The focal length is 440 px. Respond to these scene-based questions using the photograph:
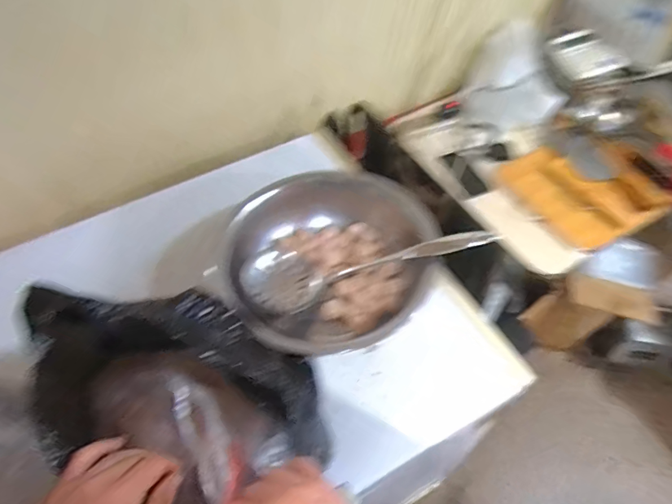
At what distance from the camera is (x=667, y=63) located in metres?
1.063

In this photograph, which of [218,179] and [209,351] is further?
[218,179]

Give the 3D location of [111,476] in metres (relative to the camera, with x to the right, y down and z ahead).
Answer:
(-0.184, 0.186, 0.361)

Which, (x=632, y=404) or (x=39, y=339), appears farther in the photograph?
(x=632, y=404)

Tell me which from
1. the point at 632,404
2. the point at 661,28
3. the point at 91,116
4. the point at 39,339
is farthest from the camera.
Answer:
the point at 632,404

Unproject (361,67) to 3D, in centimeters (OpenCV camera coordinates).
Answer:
(7.0, -47.7, 117.0)

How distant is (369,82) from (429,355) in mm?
821

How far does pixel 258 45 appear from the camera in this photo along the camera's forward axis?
1026 mm

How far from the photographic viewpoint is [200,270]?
0.701 metres

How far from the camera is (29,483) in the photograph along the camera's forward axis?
57.5 cm

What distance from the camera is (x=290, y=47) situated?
3.512 feet

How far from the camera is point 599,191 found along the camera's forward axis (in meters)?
0.978

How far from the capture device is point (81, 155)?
1.000m

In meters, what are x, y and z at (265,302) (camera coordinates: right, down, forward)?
(-0.106, 0.079, 0.671)

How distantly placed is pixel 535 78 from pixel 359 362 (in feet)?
2.954

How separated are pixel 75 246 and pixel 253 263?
0.397m

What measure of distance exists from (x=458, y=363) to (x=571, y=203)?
0.571 m

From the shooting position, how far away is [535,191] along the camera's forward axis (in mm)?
1017

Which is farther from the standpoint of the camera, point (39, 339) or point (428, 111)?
point (428, 111)

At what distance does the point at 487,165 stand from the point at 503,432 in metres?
0.967

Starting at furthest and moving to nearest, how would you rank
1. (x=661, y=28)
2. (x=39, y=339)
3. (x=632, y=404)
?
(x=632, y=404), (x=661, y=28), (x=39, y=339)

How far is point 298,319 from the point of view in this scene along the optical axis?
27.17 inches

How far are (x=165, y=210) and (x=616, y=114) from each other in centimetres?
110.2
